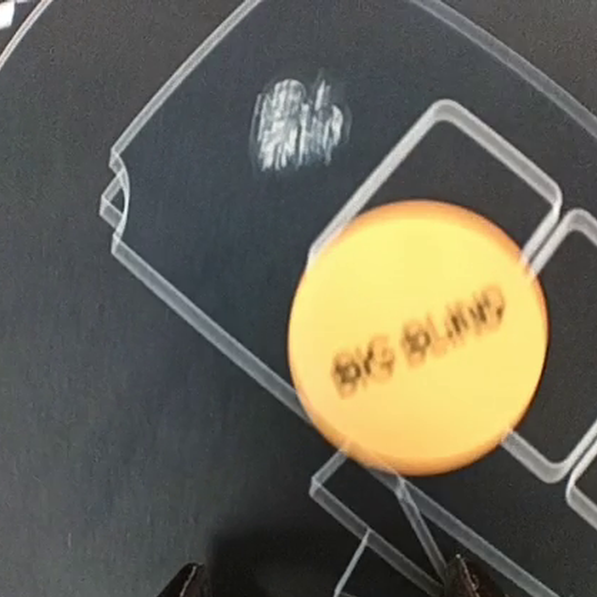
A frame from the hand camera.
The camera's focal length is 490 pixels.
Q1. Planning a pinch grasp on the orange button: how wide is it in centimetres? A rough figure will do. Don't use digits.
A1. five centimetres

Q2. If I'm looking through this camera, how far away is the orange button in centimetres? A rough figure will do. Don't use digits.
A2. nine centimetres

